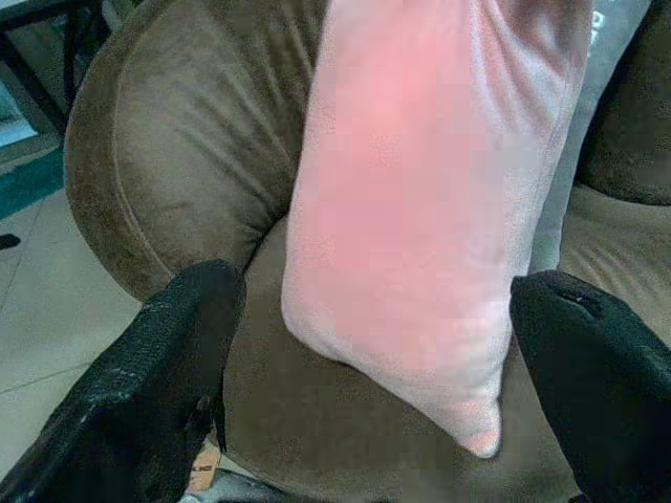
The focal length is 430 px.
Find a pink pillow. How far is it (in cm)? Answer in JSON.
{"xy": [419, 210], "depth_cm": 34.2}
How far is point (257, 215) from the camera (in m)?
0.663
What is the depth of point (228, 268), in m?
0.095
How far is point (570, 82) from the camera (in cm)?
30.0
